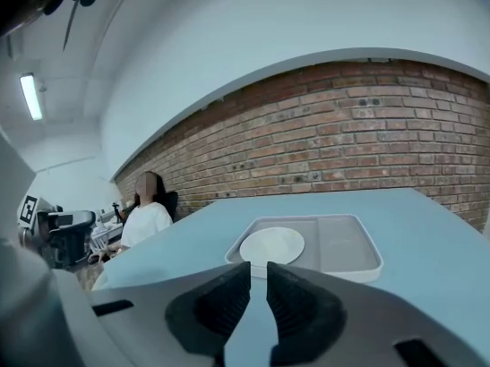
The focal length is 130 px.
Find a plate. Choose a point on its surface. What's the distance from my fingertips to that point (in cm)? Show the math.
Where the fingertips would meet: at (251, 259), depth ≈ 10.7 cm
Plate: at (281, 245), depth ≈ 32.3 cm
Forward = object depth - fingertip depth = 32.3 - 10.7 = 21.6 cm
Right of the fingertips ≈ 6.0 cm
Down from the fingertips ≈ 7.1 cm
Total distance = √(forward² + right² + down²) = √(21.6² + 6.0² + 7.1²) = 23.5 cm
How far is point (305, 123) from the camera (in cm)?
64.2
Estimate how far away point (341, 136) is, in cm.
59.1
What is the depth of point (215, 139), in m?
0.883
